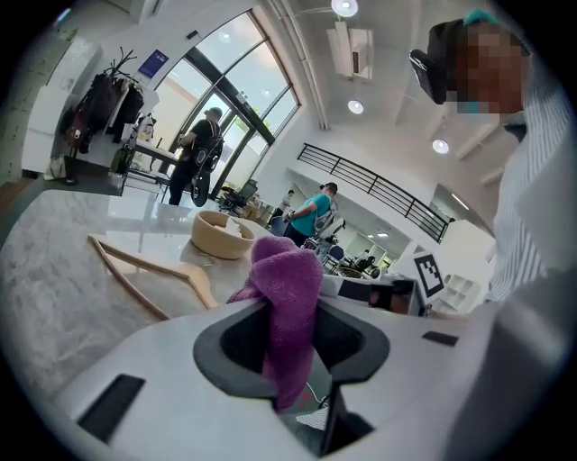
From the camera, how far is pixel [315, 164] in m? A rough figure will do. Tell me briefly.
The distance between the lens and pixel [315, 164] is 5.0 m.
What is the depth value of the tan bowl at [223, 236] in m? A rough figure will do. Answer in a sentence.
The camera sees the tan bowl at [223, 236] at a depth of 0.4 m.
Looking at this photo, what's the depth of pixel [282, 115] in m? A rough figure will do. Answer in a sentence.
From the look of it, pixel [282, 115] is 3.9 m from the camera.
Can you estimate how far pixel [326, 249] is from the tan bowl at [223, 236] in m? A rough figure will do. Tell me briefly.
The tan bowl at [223, 236] and pixel [326, 249] are 3.6 m apart.
Farther one, pixel [326, 249] or pixel [376, 251]? Answer in a sentence.
Of pixel [326, 249] and pixel [376, 251], the more distant from the viewpoint is pixel [376, 251].
